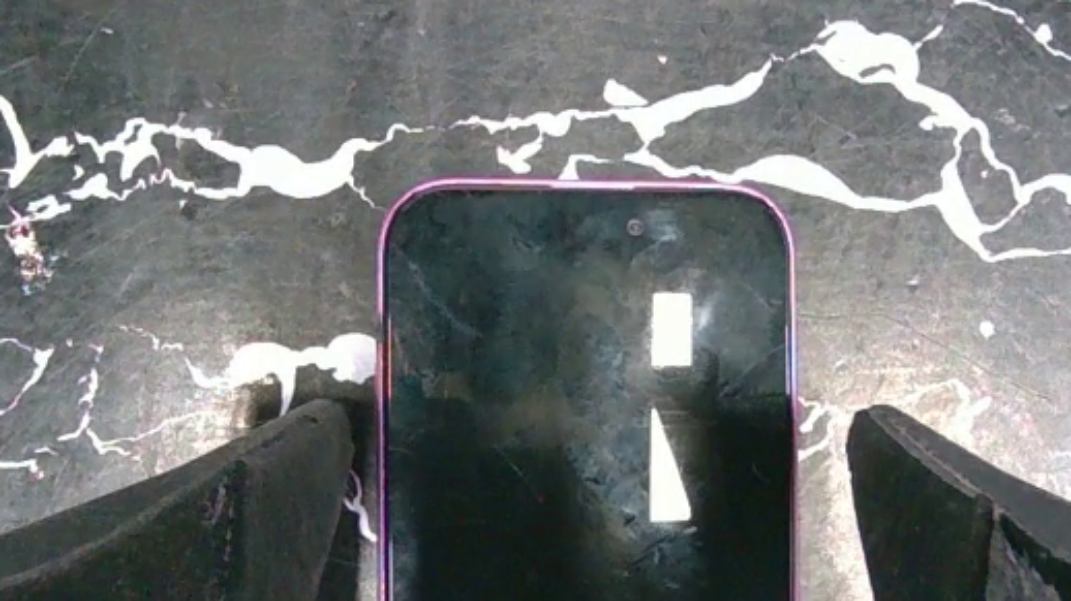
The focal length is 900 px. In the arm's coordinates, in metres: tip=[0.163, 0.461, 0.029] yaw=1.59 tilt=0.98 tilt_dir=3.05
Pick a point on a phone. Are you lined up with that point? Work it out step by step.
Phone: pixel (586, 368)
Where the gripper would land if lowered straight down: (587, 421)
Gap right in the image ≈ -0.001 m
Gap up in the image ≈ 0.009 m
Image right, in the arm's axes = (cos(yaw), sin(yaw)) = (cos(1.59), sin(1.59)) = (-0.019, 1.000)
Image up, in the arm's axes = (-sin(yaw), cos(yaw)) = (-1.000, -0.019)
Move = gap right * image right + gap up * image up = -0.001 * (-0.019, 1.000) + 0.009 * (-1.000, -0.019) = (-0.009, -0.001) m
Goal = tip + move = (0.163, 0.461) + (-0.009, -0.001) = (0.154, 0.460) m
Length of the move = sqrt((-0.009)^2 + (-0.001)^2) = 0.009 m
Lined up (within 0.02 m)? 0.009 < 0.02, so yes
